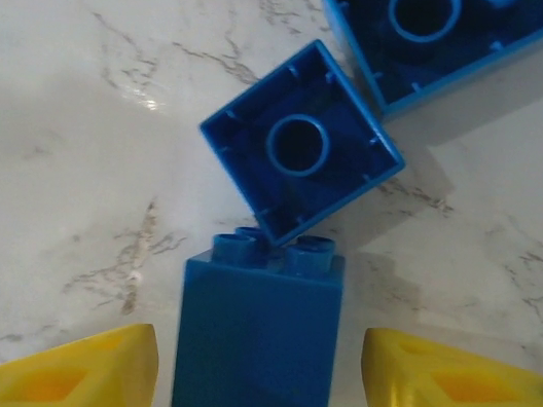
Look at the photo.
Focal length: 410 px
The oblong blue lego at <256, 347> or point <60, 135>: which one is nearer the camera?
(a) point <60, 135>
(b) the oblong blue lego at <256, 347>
(b) the oblong blue lego at <256, 347>
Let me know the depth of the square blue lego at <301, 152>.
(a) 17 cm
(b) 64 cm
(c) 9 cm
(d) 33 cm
(c) 9 cm
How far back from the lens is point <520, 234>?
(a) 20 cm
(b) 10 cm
(b) 10 cm
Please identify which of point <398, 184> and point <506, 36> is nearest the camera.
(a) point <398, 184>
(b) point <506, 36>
(b) point <506, 36>
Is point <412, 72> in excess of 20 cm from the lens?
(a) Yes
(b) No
(b) No
